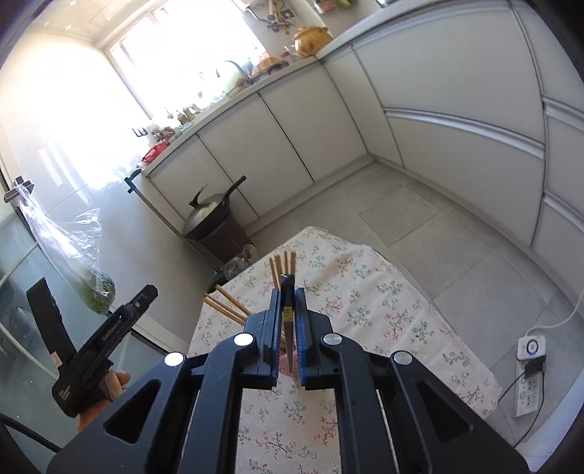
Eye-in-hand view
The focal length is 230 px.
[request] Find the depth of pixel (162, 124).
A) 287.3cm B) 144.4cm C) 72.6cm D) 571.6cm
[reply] B
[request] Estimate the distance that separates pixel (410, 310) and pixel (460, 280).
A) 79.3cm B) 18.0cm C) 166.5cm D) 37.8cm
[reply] D
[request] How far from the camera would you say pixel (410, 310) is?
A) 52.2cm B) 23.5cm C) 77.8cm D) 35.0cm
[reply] D
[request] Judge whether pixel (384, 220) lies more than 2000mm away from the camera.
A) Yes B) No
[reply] B
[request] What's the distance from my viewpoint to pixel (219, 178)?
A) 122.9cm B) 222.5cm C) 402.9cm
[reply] A
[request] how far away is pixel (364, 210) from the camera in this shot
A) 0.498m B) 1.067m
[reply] B
